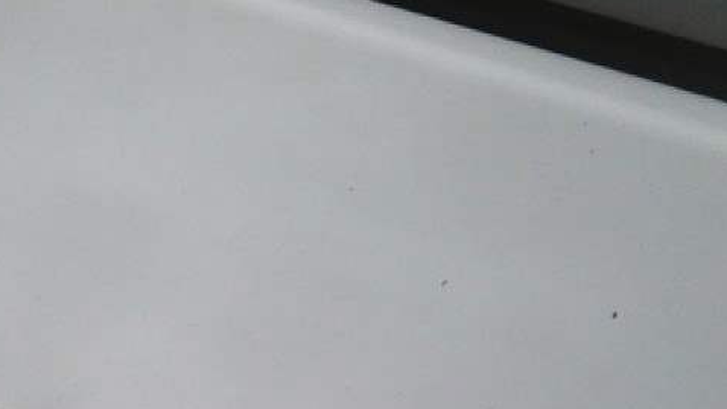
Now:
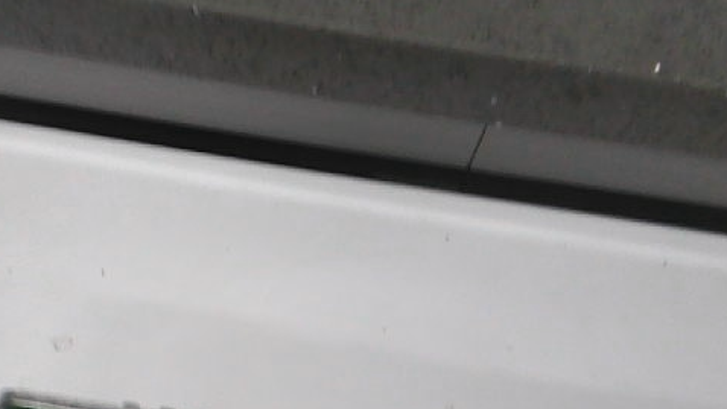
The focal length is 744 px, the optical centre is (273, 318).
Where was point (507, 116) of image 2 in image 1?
out of view
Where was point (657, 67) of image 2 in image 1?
out of view
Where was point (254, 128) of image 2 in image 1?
out of view
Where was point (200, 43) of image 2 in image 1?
out of view
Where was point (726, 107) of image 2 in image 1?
out of view
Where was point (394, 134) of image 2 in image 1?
out of view
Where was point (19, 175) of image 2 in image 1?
[464, 108]
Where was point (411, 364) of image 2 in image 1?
out of view
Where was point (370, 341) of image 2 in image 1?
out of view
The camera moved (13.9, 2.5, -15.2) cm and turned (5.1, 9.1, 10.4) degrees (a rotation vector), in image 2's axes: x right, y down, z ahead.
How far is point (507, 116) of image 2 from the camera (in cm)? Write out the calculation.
Match in image 1: out of view, so can't triangulate
Depth ≈ 32.6 cm
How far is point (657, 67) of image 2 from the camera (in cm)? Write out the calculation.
Match in image 1: out of view, so can't triangulate
Depth ≈ 29.9 cm
